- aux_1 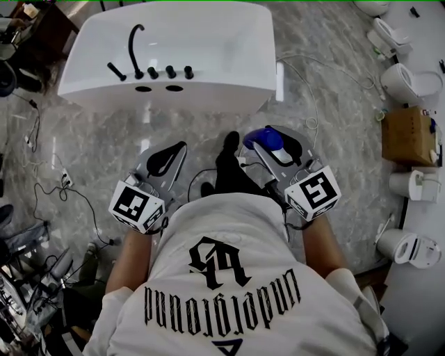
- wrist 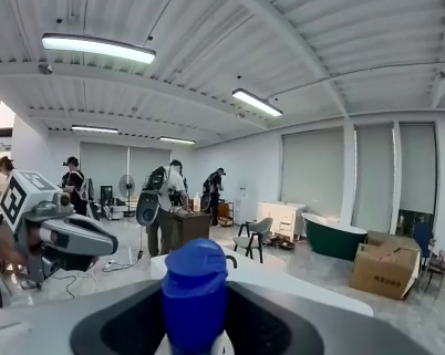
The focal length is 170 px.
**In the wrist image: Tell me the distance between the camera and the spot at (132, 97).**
3.09 m

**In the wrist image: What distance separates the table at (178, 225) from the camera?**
2.30 m

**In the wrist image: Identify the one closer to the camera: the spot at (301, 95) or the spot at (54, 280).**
the spot at (54, 280)

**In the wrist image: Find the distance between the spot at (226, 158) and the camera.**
5.86 m

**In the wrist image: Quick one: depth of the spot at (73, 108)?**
2.98 m

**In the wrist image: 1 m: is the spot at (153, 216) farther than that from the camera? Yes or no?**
yes

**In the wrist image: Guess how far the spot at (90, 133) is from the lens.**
4.24 m

